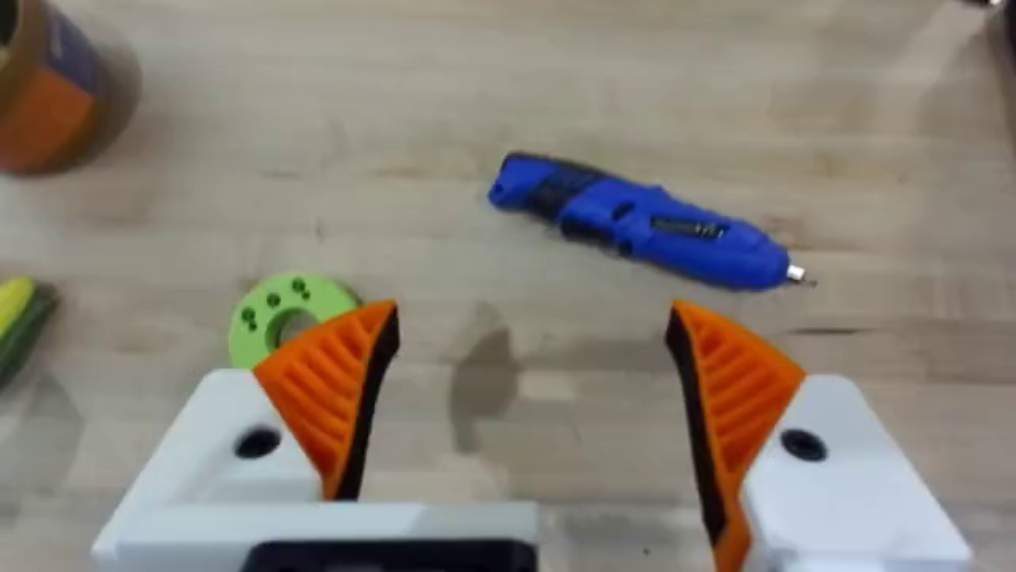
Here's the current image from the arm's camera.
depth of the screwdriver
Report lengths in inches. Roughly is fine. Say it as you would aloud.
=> Fifteen inches
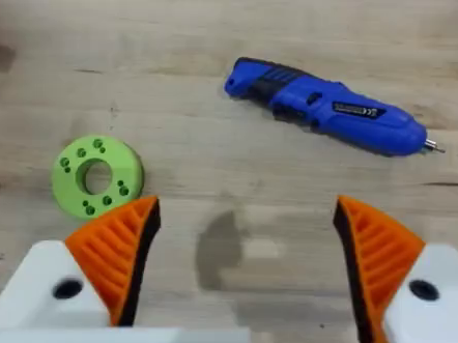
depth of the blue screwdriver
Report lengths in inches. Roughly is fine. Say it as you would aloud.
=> Fourteen inches
